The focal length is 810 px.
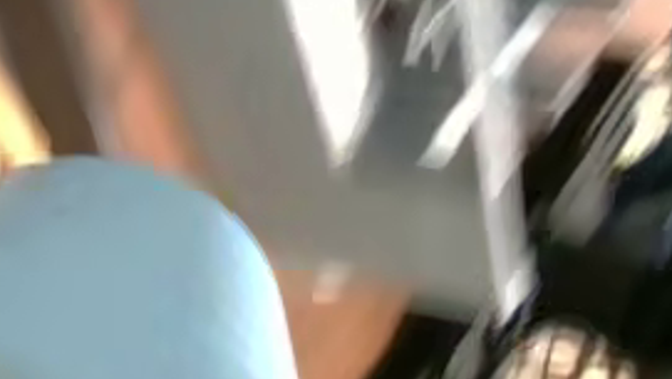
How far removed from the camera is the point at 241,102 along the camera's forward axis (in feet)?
0.718

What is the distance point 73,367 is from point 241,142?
17.1 cm

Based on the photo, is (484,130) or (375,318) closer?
(484,130)

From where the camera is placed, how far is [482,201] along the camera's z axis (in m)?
0.197

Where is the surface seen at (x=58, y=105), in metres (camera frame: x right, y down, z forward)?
(-0.068, -0.020, 0.196)

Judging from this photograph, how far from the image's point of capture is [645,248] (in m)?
0.403

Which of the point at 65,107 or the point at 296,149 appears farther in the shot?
the point at 296,149

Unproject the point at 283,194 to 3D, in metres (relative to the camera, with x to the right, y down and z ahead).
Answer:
(-0.016, 0.002, 0.238)

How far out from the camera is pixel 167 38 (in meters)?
0.217

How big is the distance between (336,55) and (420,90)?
0.023m

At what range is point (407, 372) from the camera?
373 millimetres

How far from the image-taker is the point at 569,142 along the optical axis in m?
0.483

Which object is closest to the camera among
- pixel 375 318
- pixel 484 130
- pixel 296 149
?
pixel 484 130

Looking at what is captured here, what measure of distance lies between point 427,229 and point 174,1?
8.8 centimetres

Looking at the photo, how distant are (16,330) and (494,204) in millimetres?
147

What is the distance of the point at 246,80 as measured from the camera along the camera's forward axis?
8.37 inches

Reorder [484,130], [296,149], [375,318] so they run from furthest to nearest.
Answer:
[375,318], [296,149], [484,130]

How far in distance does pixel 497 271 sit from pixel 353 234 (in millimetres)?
44

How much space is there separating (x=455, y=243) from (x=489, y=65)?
5.5 centimetres

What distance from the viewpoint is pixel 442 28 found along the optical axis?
17.3 cm

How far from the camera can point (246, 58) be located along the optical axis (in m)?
0.207

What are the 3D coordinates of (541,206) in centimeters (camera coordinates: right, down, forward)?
(11.3, 1.0, 44.7)
